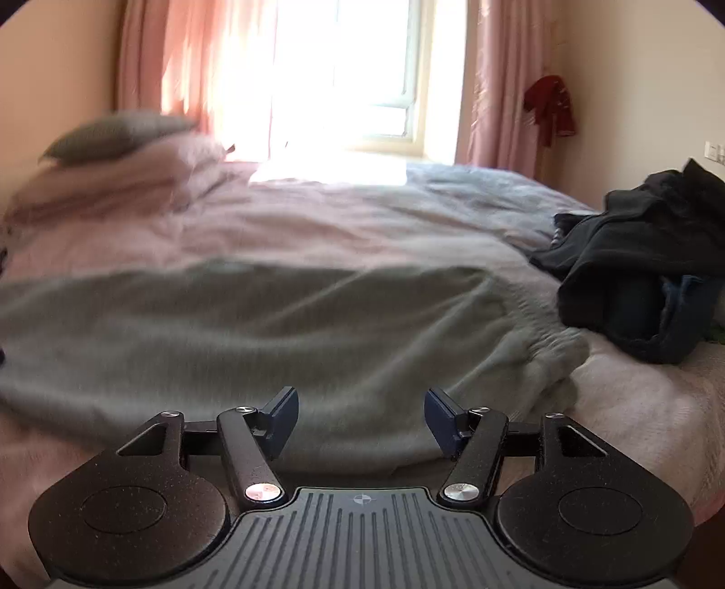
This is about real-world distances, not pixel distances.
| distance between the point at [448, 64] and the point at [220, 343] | 248.9 cm. |
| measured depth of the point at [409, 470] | 17.7 cm. |
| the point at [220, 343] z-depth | 23.2 cm. |
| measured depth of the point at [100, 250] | 47.9 cm. |
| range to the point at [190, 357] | 21.8 cm. |
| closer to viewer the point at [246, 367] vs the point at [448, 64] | The point at [246, 367]. |
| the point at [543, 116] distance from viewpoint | 167.1 cm. |
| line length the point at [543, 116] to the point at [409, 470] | 230.4 cm. |
